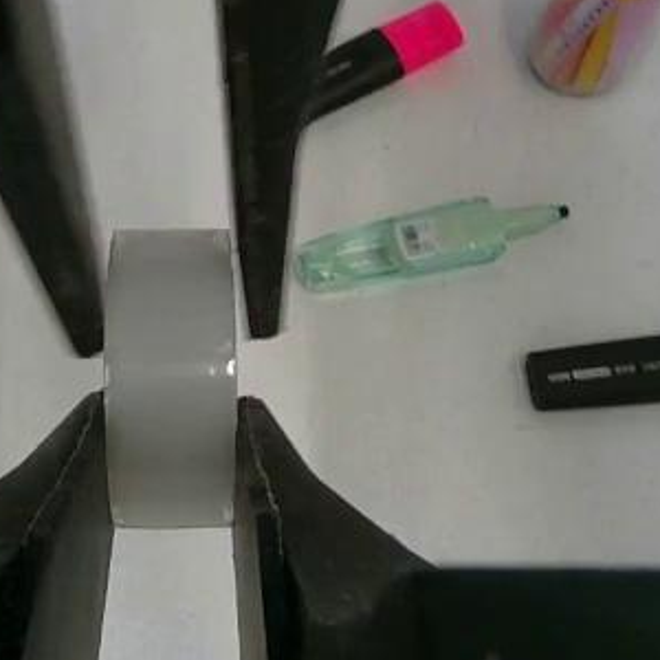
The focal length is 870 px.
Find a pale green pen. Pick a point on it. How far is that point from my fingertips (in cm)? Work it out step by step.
Where the fingertips would meet: at (177, 416), depth ≈ 14.9 cm
Pale green pen: at (465, 232), depth ≈ 35.0 cm
Forward = object depth − fingertip depth = 35.0 − 14.9 = 20.1 cm
Right of the fingertips ≈ 10.8 cm
Down from the fingertips ≈ -5.3 cm
Distance = √(forward² + right² + down²) = √(20.1² + 10.8² + (-5.3)²) = 23.4 cm
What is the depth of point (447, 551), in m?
0.323
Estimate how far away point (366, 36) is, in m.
0.381
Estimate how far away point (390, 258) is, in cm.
35.0
